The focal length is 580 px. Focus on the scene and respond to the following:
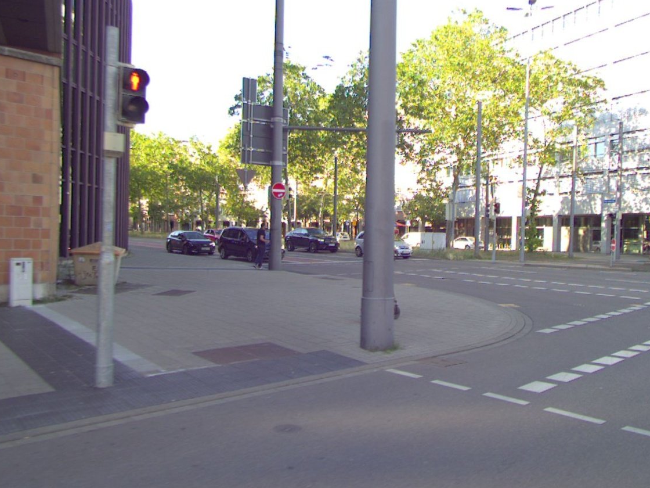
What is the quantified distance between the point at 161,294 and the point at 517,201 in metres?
57.5

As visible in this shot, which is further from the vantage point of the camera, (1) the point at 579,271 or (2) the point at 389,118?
(1) the point at 579,271

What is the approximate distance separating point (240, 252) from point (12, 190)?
62.0 feet

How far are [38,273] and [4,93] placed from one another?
3202mm

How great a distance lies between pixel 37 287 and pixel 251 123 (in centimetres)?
1287

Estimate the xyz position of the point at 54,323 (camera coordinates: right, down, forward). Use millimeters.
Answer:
(-4081, 1155, 8792)

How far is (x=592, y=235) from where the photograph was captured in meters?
57.7

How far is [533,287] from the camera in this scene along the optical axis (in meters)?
17.1

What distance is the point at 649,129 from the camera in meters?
49.4

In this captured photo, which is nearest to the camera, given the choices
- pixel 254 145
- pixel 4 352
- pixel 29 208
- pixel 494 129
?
pixel 4 352

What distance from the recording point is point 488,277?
2047cm

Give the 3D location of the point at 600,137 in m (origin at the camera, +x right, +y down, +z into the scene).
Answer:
(26.16, -9.70, 54.00)

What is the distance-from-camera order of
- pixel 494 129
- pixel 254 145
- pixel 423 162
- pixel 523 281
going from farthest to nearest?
pixel 423 162 → pixel 494 129 → pixel 254 145 → pixel 523 281

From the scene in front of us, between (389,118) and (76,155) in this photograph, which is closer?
(389,118)

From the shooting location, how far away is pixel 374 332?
7.92 meters

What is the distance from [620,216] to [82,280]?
4510 centimetres

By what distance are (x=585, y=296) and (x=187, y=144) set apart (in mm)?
52564

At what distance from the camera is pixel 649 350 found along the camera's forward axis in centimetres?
789

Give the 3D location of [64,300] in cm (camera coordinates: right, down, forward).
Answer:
(-498, 105, 1115)

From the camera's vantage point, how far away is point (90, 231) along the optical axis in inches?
847

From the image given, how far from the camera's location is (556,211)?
58685 millimetres

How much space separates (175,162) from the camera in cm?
6074

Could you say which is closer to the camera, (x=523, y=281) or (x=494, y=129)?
(x=523, y=281)
